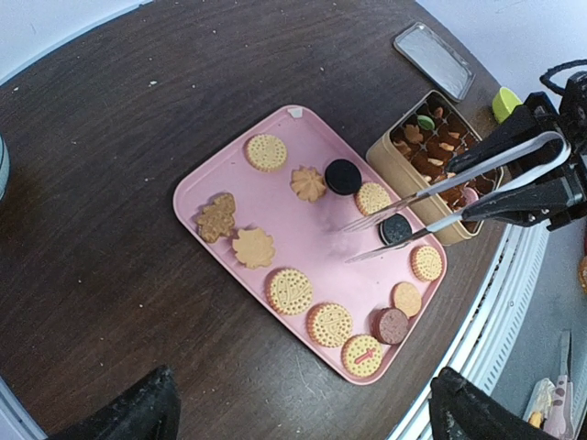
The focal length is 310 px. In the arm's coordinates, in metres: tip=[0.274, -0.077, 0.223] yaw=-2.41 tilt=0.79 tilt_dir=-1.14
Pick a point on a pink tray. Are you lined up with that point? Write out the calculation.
Pink tray: pixel (298, 225)
Spot straight below the gripper: (241, 348)
Gap right in the image ≈ 0.057 m
Gap up in the image ≈ 0.135 m
Image right, in the arm's axes = (cos(yaw), sin(yaw)) = (cos(-2.41), sin(-2.41)) = (-0.744, -0.668)
Image up, in the arm's axes = (-sin(yaw), cos(yaw)) = (0.668, -0.744)
Move = gap right × image right + gap up × image up = 0.057 × (-0.744, -0.668) + 0.135 × (0.668, -0.744) = (0.048, -0.139) m
Goal = tip + move = (0.274, -0.077) + (0.048, -0.139) = (0.322, -0.216) m
Length of the move = √(0.048² + (-0.139)²) = 0.147 m
Lined up (within 0.02 m)? 0.147 ≥ 0.02, so no
